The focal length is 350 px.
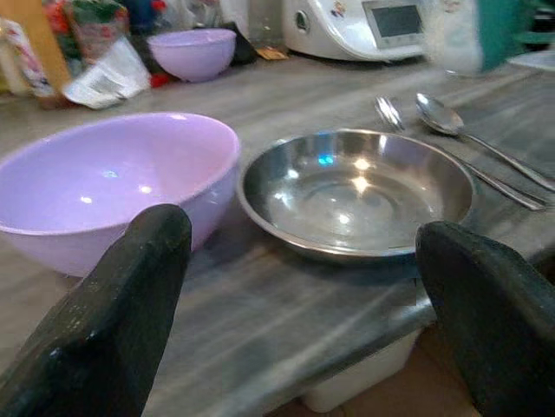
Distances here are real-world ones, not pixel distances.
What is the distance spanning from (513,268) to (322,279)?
14.2 centimetres

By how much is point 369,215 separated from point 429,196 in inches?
1.81

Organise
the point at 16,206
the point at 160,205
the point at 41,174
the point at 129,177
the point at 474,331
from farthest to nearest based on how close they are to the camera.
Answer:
the point at 129,177 > the point at 41,174 > the point at 16,206 > the point at 160,205 > the point at 474,331

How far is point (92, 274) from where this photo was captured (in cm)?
6.6

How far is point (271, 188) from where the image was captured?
0.26 meters

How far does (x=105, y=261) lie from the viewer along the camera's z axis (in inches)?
2.72

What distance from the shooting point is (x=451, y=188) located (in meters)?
0.24

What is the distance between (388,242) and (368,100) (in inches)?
11.36

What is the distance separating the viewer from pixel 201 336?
0.18 metres

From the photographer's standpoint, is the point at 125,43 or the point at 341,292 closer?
the point at 341,292

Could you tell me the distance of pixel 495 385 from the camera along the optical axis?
6.8 cm

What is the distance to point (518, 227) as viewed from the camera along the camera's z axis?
0.24 meters

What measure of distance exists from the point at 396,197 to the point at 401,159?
0.04 meters

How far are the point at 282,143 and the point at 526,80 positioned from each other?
43.0 cm

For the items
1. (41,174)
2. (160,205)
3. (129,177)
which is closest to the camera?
(160,205)

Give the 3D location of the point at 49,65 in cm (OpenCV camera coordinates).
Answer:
(-31.3, -19.1, 47.3)

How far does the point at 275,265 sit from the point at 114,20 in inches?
20.35

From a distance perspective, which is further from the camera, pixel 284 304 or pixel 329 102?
pixel 329 102

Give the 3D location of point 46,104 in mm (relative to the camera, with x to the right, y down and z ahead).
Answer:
(-331, -144, 492)

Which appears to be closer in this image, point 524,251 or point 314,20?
point 524,251

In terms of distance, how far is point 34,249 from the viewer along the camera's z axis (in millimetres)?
164

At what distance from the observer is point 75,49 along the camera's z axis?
527mm

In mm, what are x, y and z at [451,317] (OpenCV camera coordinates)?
(40, 26, 83)
